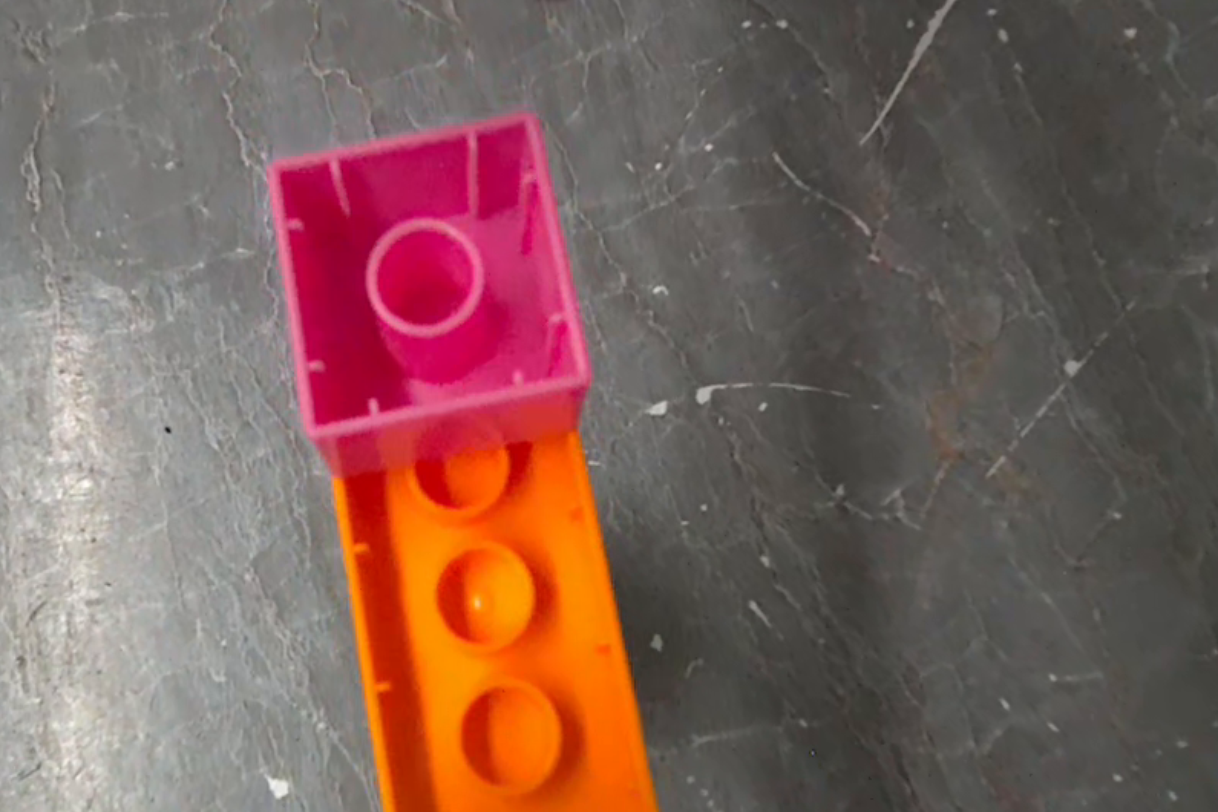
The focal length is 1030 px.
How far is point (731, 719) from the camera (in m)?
0.250
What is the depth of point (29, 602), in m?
0.261
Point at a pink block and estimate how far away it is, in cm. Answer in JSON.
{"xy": [426, 281], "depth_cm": 11.9}
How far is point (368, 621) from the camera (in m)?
0.122
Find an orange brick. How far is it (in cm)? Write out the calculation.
Location: (498, 688)
Opposite edges: (364, 693), (622, 645)
Apparent size = sqrt((622 - 364)^2 + (693 - 645)^2) = 262 px
Real size ≈ 3.1 cm
Distance from the camera = focal length * real size / apparent size = 1030 * 3.1 / 262 = 12.2 cm
